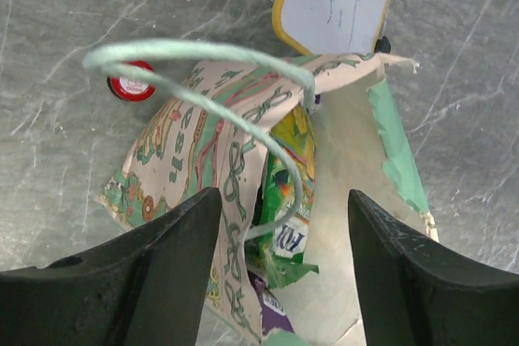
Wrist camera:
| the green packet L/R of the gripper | left |
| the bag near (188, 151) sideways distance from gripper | left 6.6 centimetres |
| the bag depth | 21.2 centimetres |
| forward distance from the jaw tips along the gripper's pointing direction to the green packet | 4.7 centimetres |
